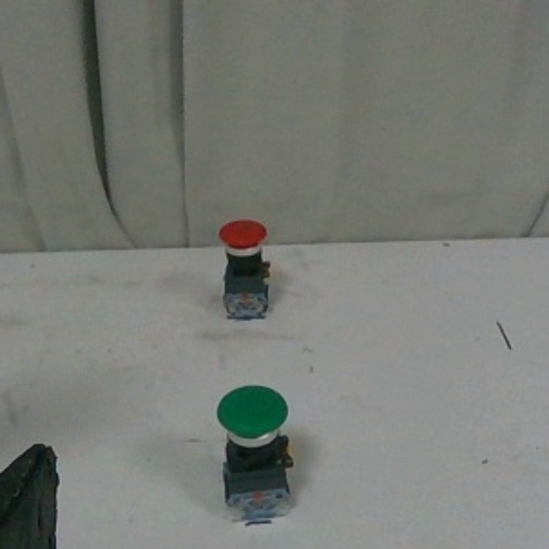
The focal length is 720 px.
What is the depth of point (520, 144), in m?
0.647
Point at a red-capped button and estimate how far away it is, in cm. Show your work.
Pixel: (241, 232)
Edge pixels: (220, 234), (265, 234)
Apparent size = 265 - 220 = 45 px
Actual size: about 3.7 cm
Depth = focal length * actual size / apparent size = 720 * 3.7 / 45 = 59.2 cm
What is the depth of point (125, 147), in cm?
63.9
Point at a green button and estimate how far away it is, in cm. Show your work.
Pixel: (250, 412)
Edge pixels: (218, 412), (287, 412)
Apparent size = 287 - 218 = 69 px
Actual size: about 3.8 cm
Depth = focal length * actual size / apparent size = 720 * 3.8 / 69 = 39.7 cm
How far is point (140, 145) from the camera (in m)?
0.638
